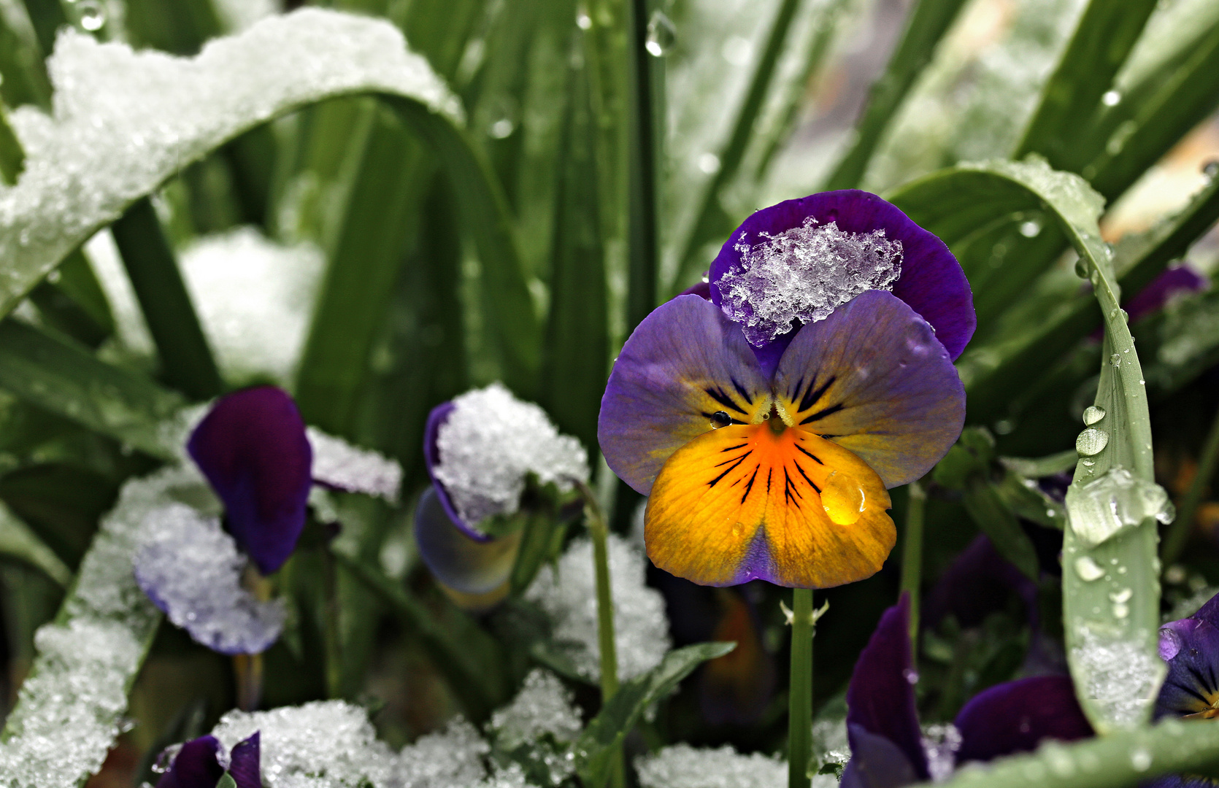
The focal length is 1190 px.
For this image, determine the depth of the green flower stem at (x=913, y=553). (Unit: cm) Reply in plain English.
Its depth is about 12.3 centimetres.
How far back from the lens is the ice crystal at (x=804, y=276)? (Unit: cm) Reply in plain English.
I'd say 10.5 centimetres.
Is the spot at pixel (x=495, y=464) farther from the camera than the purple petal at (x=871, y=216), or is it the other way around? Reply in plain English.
The spot at pixel (x=495, y=464), I'd say.
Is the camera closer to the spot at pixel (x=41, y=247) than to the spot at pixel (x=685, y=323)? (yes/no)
no
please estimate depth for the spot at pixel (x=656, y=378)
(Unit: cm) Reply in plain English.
About 10.4 centimetres from the camera.
